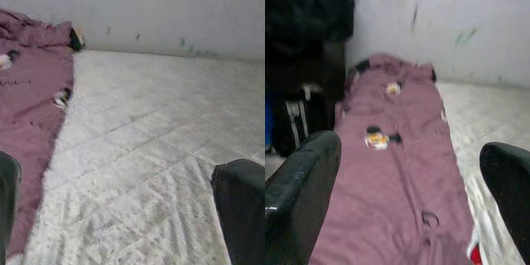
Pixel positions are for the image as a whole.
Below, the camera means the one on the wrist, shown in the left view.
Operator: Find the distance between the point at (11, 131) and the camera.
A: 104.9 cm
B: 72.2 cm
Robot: B
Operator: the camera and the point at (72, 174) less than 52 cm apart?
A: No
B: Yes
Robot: A
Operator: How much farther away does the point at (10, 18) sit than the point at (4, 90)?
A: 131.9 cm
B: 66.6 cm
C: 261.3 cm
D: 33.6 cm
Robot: D
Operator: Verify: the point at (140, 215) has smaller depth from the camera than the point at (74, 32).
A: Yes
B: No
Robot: A
